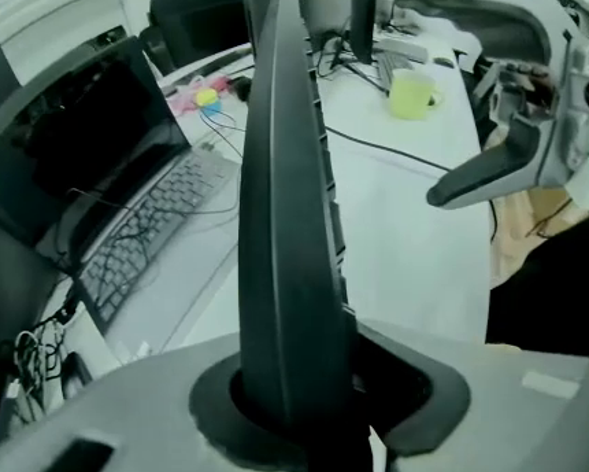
Depth estimate for the keyboard near (162,227), please. Tell me briefly. Answer: 27.6 centimetres or so.
How far away from the viewer does the table near (422,242) sit? Tell me briefly. Answer: Approximately 23.9 centimetres.
Does the spot at pixel (443,121) lie beyond 29 centimetres of the camera? Answer: Yes
